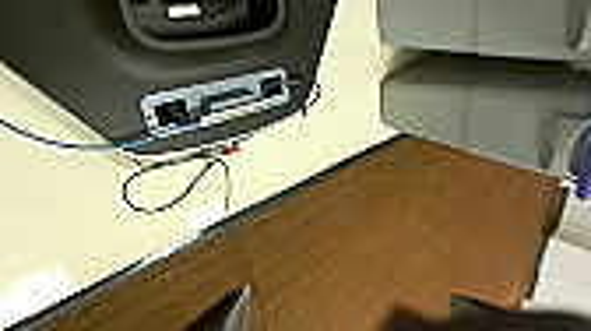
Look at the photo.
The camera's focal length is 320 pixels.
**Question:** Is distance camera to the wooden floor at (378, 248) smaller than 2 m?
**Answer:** Yes.

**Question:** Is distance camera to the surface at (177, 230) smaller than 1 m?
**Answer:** Yes.

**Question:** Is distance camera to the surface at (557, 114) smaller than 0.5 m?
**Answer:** No.

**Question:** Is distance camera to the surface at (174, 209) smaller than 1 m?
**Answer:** Yes.

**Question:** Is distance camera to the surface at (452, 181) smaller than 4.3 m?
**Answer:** Yes.

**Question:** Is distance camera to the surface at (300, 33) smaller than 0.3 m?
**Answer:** No.

